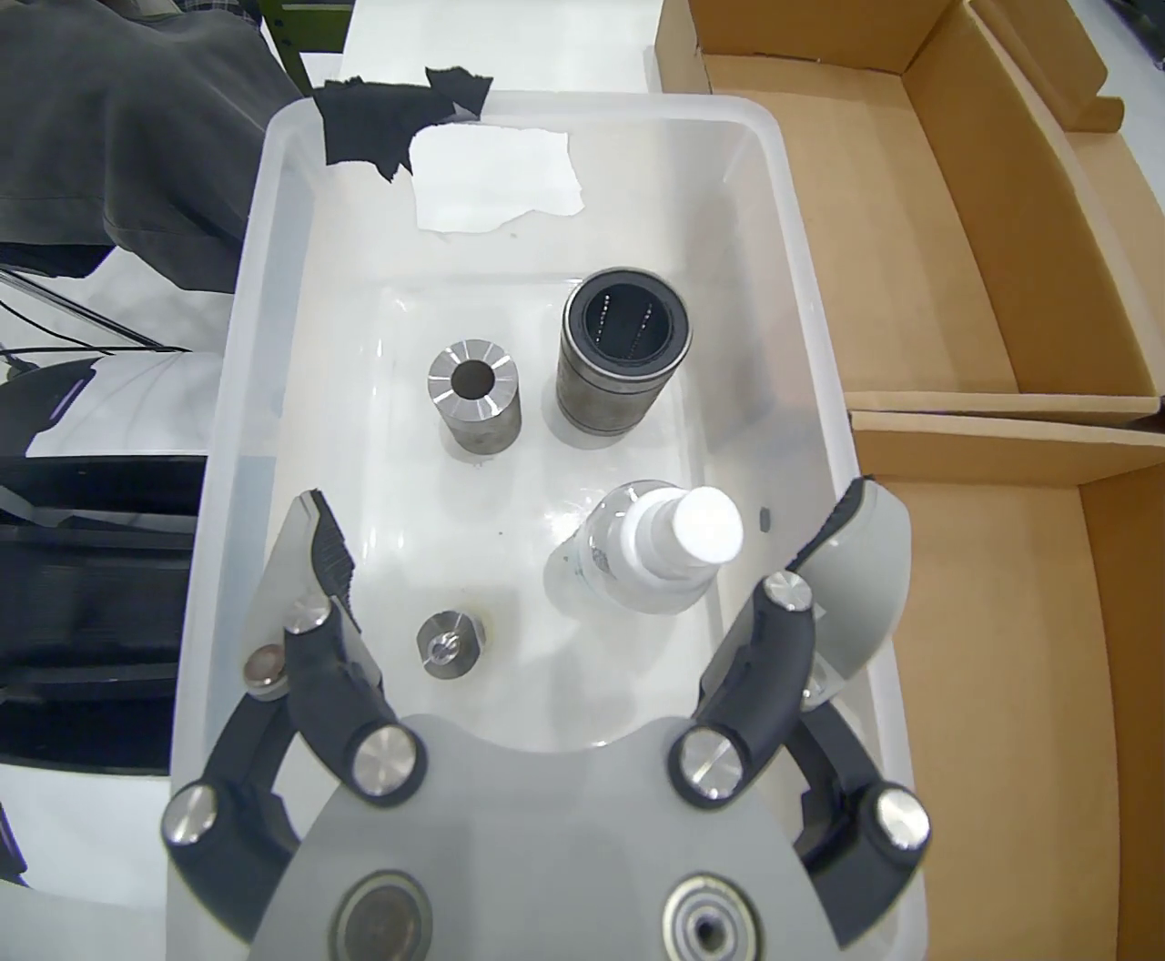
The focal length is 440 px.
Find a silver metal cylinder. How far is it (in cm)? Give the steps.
Pixel: (471, 375)
Opposite edges: (442, 418), (517, 373)
Span in pixels = √((517 − 442)² + (418 − 373)²) = 87 px
Real span ≈ 3.6 cm
Depth = focal length × real span / span in pixels = 440 × 3.6 / 87 = 18.2 cm
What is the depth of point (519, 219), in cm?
21.3
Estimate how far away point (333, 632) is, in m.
0.080
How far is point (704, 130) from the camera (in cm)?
17.2
